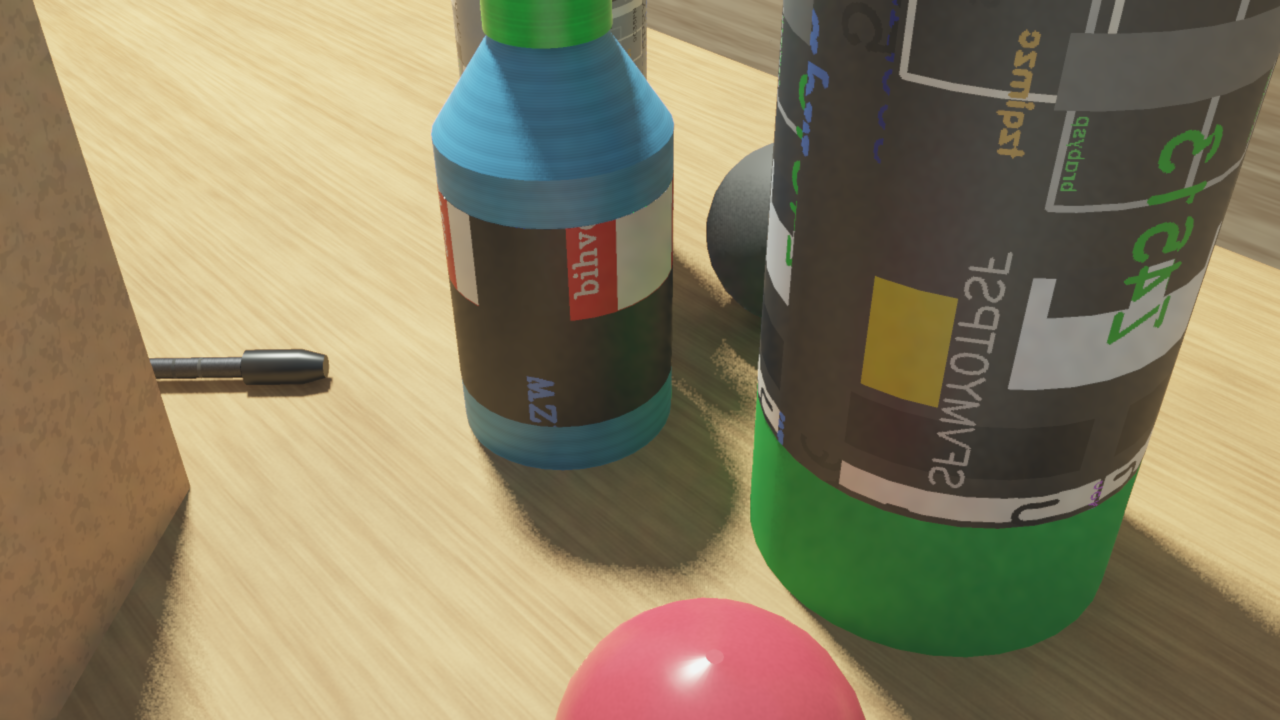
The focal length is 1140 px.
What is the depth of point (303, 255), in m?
0.397
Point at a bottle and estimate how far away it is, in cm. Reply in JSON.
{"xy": [558, 237], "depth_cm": 26.4}
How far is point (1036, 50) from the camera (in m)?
0.173
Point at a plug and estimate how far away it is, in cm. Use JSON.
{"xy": [249, 367], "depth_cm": 33.1}
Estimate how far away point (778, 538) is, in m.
0.268
